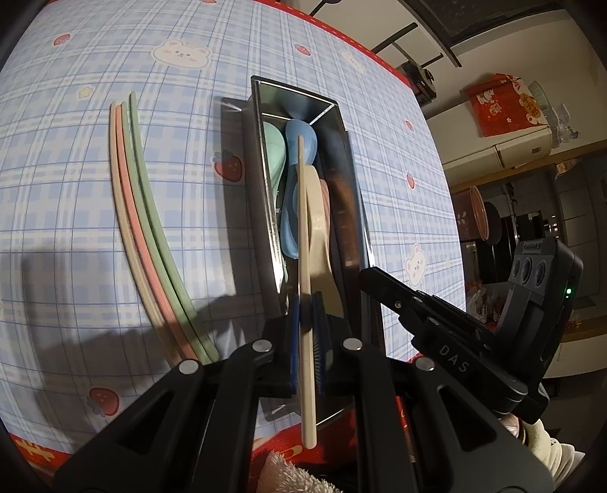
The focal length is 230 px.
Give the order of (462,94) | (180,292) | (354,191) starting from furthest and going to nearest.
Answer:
(462,94), (354,191), (180,292)

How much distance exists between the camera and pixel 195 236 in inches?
6.06

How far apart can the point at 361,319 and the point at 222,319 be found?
0.394 ft

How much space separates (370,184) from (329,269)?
0.147 meters

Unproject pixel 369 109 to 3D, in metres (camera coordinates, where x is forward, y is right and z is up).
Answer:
(0.325, 0.108, 0.219)

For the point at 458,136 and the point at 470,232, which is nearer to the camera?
the point at 470,232

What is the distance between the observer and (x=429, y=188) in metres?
0.397

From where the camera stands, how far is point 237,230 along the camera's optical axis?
17.3cm

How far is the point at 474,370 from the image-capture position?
79 mm

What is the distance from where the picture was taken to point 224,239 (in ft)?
0.544

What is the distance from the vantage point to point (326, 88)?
272 mm

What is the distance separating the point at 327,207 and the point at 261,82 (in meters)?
0.124

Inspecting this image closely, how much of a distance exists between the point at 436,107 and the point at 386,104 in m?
1.768

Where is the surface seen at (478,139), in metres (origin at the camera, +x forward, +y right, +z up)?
(1.192, 1.244, 0.737)

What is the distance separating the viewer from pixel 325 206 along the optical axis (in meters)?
0.199

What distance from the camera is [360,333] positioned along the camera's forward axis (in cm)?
19.7

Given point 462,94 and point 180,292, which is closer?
point 180,292

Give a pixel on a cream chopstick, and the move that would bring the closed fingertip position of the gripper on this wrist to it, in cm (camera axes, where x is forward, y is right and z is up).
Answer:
(302,212), offset (2.2, 0.0, 5.5)
